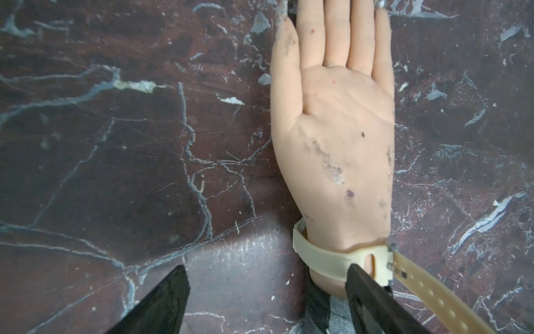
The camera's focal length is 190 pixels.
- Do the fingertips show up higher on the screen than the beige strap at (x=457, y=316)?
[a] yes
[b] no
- a
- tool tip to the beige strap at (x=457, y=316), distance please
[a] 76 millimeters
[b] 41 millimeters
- a
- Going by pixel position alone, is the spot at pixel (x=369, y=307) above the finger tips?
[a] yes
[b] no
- b
